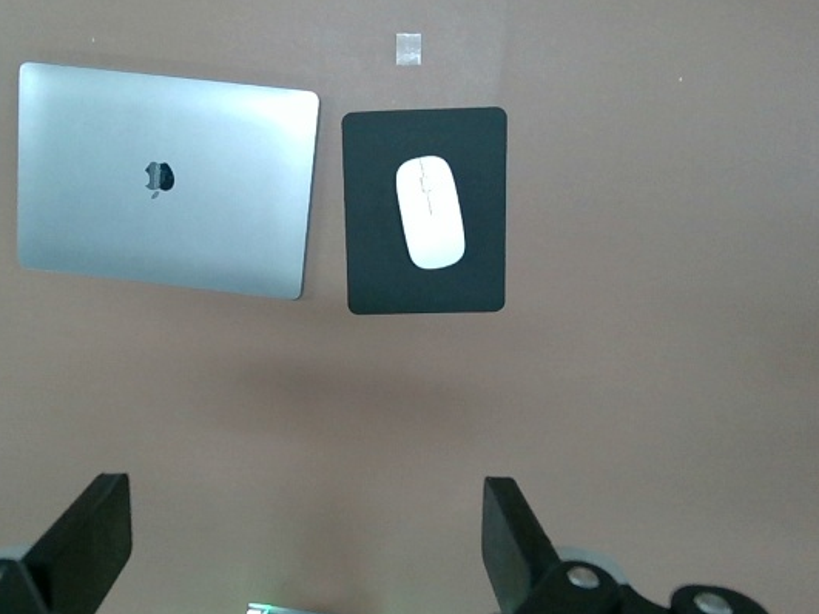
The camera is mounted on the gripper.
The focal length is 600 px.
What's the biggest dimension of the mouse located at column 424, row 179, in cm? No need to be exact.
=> About 11 cm.
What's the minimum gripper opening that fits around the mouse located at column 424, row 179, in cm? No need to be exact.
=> About 6 cm.
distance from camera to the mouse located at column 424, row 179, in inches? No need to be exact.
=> About 24 in.
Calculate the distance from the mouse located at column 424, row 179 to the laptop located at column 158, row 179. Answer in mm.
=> About 269 mm.
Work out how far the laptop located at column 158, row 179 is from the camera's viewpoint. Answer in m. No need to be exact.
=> About 0.60 m.
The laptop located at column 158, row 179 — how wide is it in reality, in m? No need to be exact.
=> About 0.21 m.
